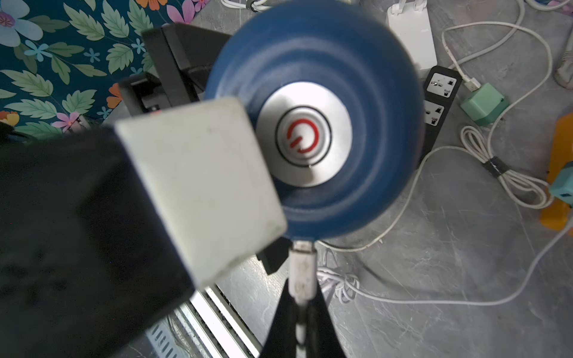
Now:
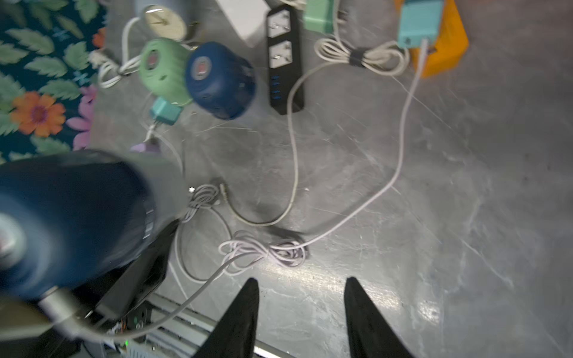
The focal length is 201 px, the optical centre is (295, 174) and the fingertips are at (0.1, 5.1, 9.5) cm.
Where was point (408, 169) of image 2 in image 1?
[490, 295]
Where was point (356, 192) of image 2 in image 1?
[428, 277]
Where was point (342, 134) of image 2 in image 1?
[441, 218]
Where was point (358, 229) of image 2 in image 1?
[412, 310]
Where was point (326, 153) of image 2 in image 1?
[417, 223]
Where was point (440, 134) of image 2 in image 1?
[534, 284]
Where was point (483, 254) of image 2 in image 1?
out of view
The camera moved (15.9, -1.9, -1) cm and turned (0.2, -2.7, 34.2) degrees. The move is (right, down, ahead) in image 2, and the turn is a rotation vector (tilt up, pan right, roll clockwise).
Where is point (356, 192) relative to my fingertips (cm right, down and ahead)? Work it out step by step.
Match in image 1: (428, 277)
Lens distortion: small
With the camera's turn undone = (428, 277) rotated by (-0.2, 2.7, -34.2) degrees = (479, 183)
Disparity in x = 479 - 356 = 123 px
Pixels from centre = 479 - 295 = 184 px
Depth = (focal length * move right - pixels from centre * move ahead) / disparity = (201 * 15.9 - 184 * (-1)) / 123 = (3195.9 - (-184)) / 123 = 3379.9 / 123 = 27.5 cm
Right of the camera: about 8.4 cm
Down from the camera: about 2.3 cm
From the fingertips = (right, down, depth) - fingertips = (8.4, 2.3, 27.5) - (0.1, 5.1, 9.5) = (8.3, -2.8, 18.0) cm
Would the fingertips close on that exact spot? no
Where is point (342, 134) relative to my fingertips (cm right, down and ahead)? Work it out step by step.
Match in image 1: (441, 218)
Lens distortion: small
With the camera's turn undone = (441, 218) rotated by (-0.2, 2.7, -34.2) degrees = (455, 124)
Disparity in x = 455 - 342 = 113 px
Pixels from centre = 455 - 295 = 160 px
Depth = (focal length * move right - pixels from centre * move ahead) / disparity = (201 * 15.9 - 160 * (-1)) / 113 = (3195.9 - (-160)) / 113 = 3355.9 / 113 = 29.7 cm
Right of the camera: about 6.9 cm
Down from the camera: about -5.4 cm
From the fingertips = (right, down, depth) - fingertips = (6.9, -5.4, 29.7) - (0.1, 5.1, 9.5) = (6.8, -10.5, 20.2) cm
Would the fingertips close on that exact spot? no
